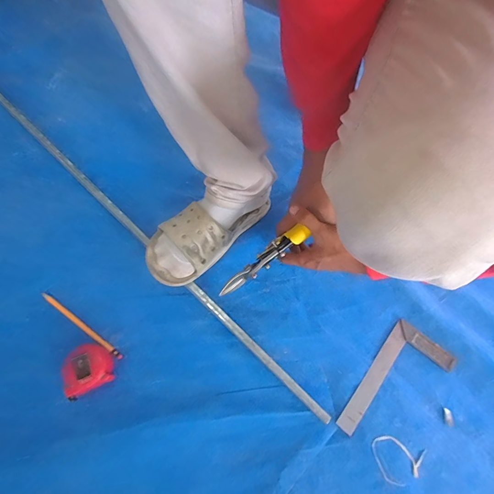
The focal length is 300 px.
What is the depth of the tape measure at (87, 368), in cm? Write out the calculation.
Edges: (84, 344), (84, 394)
Physical size across the view ~ 7.5 cm
Size in pixels = 394 - 344 = 50 px
Distance = focal length * physical size / size in pixels = 300 * 7.5 / 50 = 45.0 cm
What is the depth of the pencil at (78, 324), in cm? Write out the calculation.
Edges: (42, 293), (121, 358)
Physical size across the view ~ 16.2 cm
Size in pixels = sqrt((121 - 42)**2 + (358 - 293)**2) = 102 px
Distance = focal length * physical size / size in pixels = 300 * 16.2 / 102 = 47.6 cm
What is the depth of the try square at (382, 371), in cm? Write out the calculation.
Edges: (423, 333), (348, 436)
Physical size across the view ~ 19.6 cm
Size in pixels = sqrt((423 - 348)**2 + (436 - 333)**2) = 127 px
Distance = focal length * physical size / size in pixels = 300 * 19.6 / 127 = 46.3 cm
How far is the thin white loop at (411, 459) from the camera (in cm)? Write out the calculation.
Edges: (371, 450), (425, 450)
Physical size across the view ~ 7.6 cm
Size in pixels = 425 - 371 = 54 px
Distance = focal length * physical size / size in pixels = 300 * 7.6 / 54 = 42.2 cm
